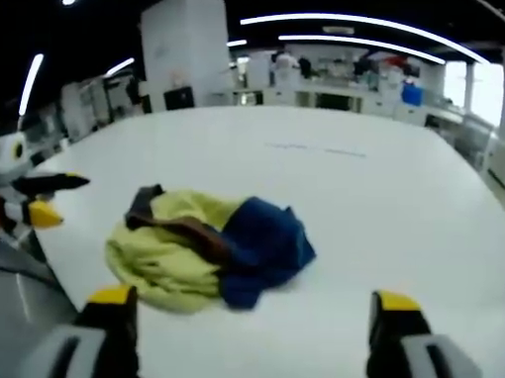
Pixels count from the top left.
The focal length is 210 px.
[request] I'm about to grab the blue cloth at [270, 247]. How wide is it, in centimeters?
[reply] That'd be about 10.1 centimeters.
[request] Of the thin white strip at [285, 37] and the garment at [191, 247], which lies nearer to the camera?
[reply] The garment is closest.
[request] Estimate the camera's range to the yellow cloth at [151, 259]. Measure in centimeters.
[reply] I'd say 20.5 centimeters.
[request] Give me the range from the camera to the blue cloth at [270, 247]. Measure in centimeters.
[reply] It's roughly 21.0 centimeters from the lens.
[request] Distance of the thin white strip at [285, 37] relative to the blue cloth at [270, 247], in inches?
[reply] About 251.1 inches, straight-line.
